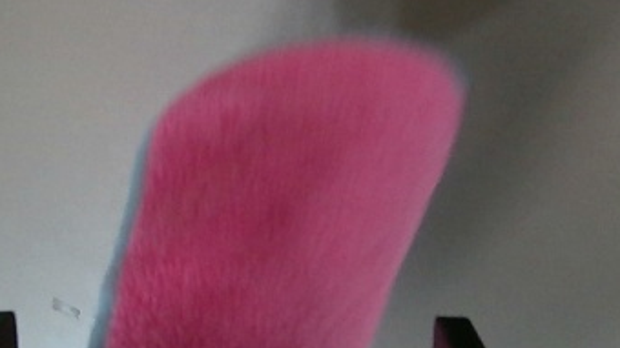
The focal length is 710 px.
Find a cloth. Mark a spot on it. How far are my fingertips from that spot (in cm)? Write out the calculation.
Where the fingertips would meet: pixel (231, 330), depth ≈ 16.4 cm
Cloth: pixel (274, 254), depth ≈ 18.8 cm
Forward = object depth − fingertip depth = 18.8 − 16.4 = 2.4 cm
Right of the fingertips ≈ 1.0 cm
Down from the fingertips ≈ -1.2 cm
Total distance = √(forward² + right² + down²) = √(2.4² + 1.0² + (-1.2)²) = 2.9 cm
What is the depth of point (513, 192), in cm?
38.1
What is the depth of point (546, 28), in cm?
32.1
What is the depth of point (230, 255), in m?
0.186
